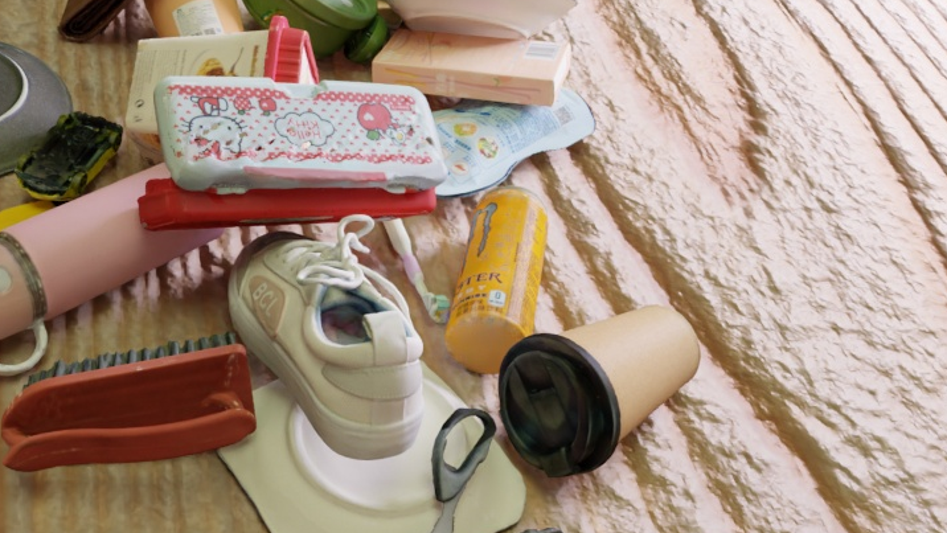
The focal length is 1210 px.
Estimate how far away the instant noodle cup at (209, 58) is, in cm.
89.9
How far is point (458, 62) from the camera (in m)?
1.027
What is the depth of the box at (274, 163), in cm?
80.9
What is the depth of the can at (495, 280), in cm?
86.6
